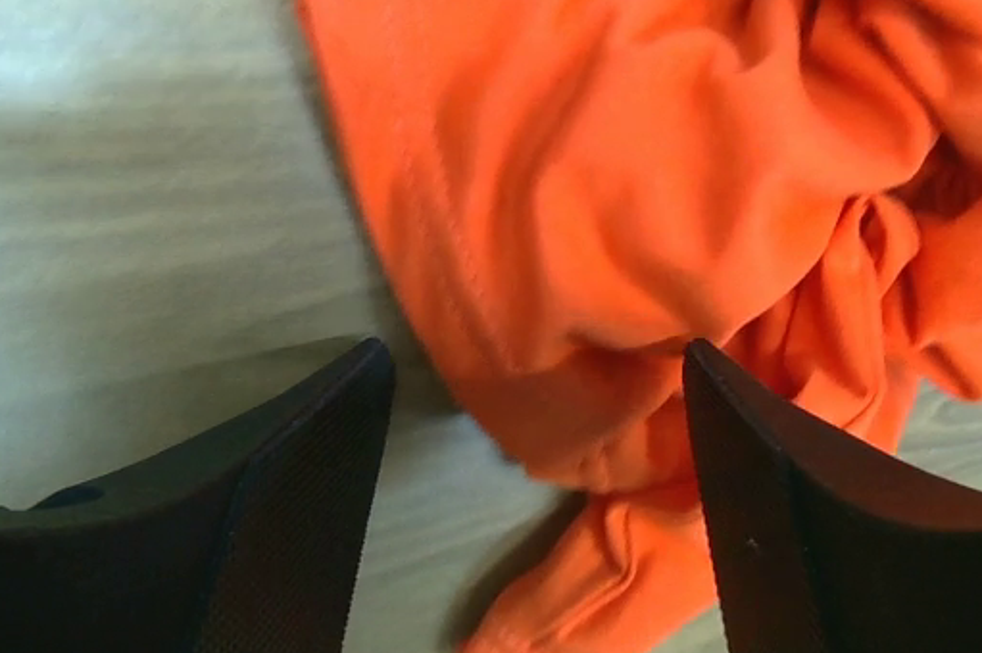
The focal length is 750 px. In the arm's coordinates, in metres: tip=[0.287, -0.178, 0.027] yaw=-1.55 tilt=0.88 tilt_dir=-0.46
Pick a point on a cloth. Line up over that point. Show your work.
Cloth: at (863, 160)
Spot straight below the gripper: (535, 348)
Offset right in the picture: about 0.057 m
Offset up in the picture: about 0.037 m
Picture right, in the arm's axes = (cos(yaw), sin(yaw)) = (cos(-1.55), sin(-1.55)) = (0.021, -1.000)
Picture up, in the arm's axes = (-sin(yaw), cos(yaw)) = (1.000, 0.021)
Move = offset right * picture right + offset up * picture up = 0.057 * (0.021, -1.000) + 0.037 * (1.000, 0.021) = (0.038, -0.056) m
New position = tip + move = (0.287, -0.178) + (0.038, -0.056) = (0.325, -0.234) m
Length of the move = sqrt(0.038^2 + (-0.056)^2) = 0.068 m
Lined up to begin with (within 0.02 m)? 0.068 >= 0.02, so no
